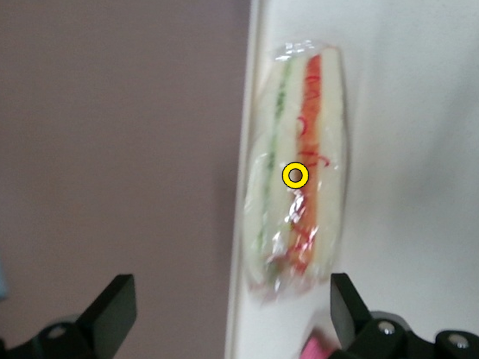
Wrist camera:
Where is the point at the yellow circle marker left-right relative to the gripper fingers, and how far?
0.037 m right
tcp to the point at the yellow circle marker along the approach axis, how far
Roughly 0.087 m
